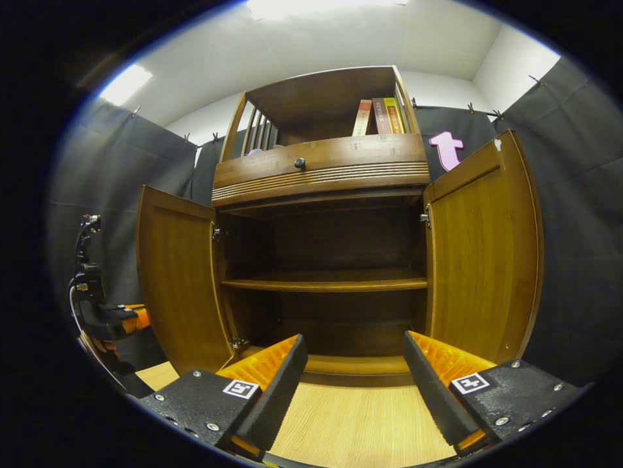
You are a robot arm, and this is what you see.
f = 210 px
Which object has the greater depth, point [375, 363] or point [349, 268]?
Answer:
point [349, 268]
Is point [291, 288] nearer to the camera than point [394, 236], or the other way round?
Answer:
point [291, 288]
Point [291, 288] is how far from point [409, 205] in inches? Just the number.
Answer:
17
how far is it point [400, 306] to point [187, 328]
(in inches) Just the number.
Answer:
29
